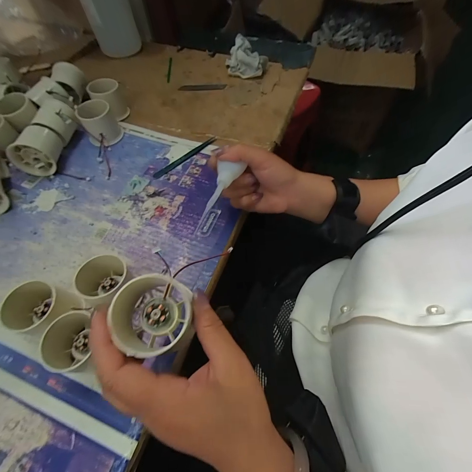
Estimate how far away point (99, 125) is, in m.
0.382
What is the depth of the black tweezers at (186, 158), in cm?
40.3
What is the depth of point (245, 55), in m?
0.504
